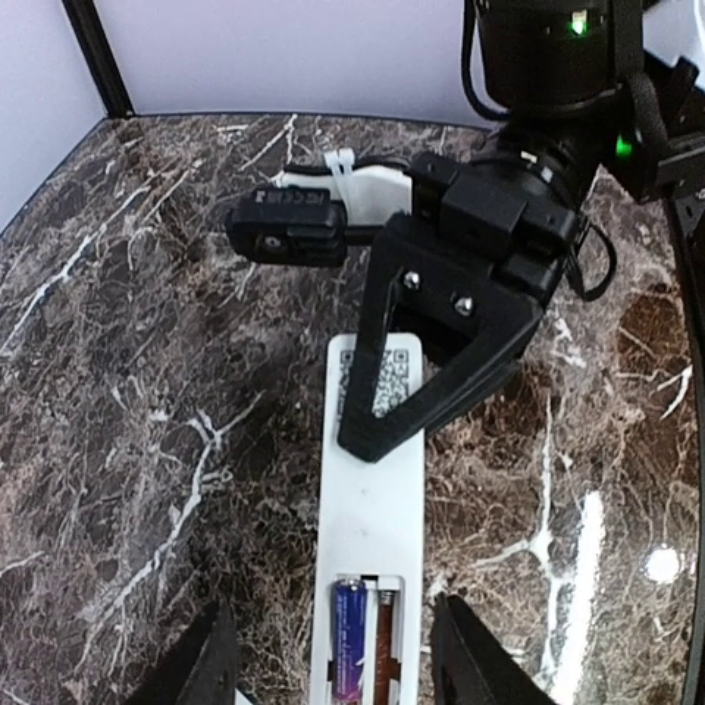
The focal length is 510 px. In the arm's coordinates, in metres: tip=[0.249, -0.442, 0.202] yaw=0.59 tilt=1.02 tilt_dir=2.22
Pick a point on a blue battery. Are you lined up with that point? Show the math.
Blue battery: pixel (350, 601)
Where the gripper would land, going straight down: (353, 633)
Offset right in the picture ≈ -0.001 m
Offset up in the picture ≈ 0.010 m
Picture right, in the arm's axes = (cos(yaw), sin(yaw)) = (cos(0.59), sin(0.59)) = (0.831, 0.556)
Picture up, in the arm's axes = (-sin(yaw), cos(yaw)) = (-0.556, 0.831)
Move = offset right × picture right + offset up × picture up = -0.001 × (0.831, 0.556) + 0.010 × (-0.556, 0.831) = (-0.006, 0.008) m
New position = tip + move = (0.249, -0.442) + (-0.006, 0.008) = (0.243, -0.434) m
Distance to move = √((-0.006)² + 0.008²) = 0.010 m
Lined up (within 0.02 m)? 0.010 < 0.02, so yes
